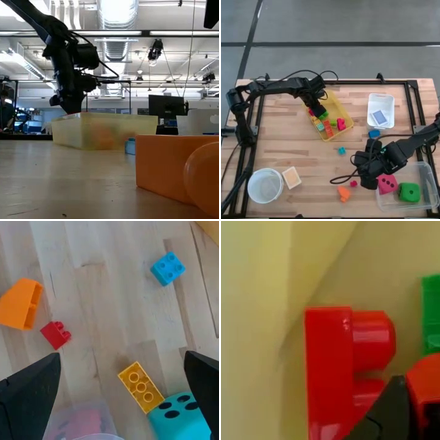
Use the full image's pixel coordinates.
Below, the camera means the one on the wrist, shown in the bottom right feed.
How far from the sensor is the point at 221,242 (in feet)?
0.533

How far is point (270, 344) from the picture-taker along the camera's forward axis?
0.165 m

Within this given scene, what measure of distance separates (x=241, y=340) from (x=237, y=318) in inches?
0.44

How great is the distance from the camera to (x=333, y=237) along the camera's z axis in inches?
6.29

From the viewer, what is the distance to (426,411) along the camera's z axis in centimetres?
7.9

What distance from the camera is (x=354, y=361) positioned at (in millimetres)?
136

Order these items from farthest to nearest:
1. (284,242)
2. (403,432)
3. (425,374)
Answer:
(284,242), (425,374), (403,432)

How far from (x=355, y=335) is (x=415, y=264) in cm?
5.5

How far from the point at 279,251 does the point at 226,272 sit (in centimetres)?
2.7

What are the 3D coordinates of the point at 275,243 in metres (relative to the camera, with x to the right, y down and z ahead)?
(-0.026, -0.043, 0.161)

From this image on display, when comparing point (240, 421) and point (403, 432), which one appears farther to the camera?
point (240, 421)

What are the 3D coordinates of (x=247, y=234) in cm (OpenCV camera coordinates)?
(-3.9, -4.7, 16.2)

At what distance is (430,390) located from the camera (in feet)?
0.281

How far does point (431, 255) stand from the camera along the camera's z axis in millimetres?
158

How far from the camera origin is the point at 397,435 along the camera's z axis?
0.064 m

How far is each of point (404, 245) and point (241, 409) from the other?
117mm

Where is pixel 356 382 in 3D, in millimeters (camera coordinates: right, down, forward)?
(12, 23, 142)

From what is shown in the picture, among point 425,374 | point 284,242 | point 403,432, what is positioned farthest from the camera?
point 284,242

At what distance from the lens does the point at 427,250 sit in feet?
0.517

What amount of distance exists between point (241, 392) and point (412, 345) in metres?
0.090

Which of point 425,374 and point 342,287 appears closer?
point 425,374

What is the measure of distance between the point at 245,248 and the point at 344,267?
4.8 centimetres
